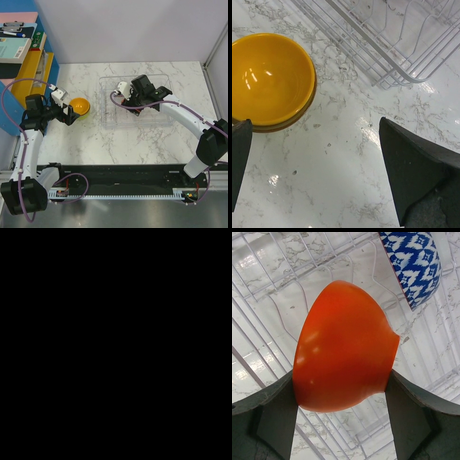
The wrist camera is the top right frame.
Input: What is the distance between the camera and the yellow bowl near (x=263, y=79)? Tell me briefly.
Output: Approximately 10.8 inches.
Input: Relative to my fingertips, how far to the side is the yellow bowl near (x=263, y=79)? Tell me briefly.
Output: 2.5 inches to the left, approximately.
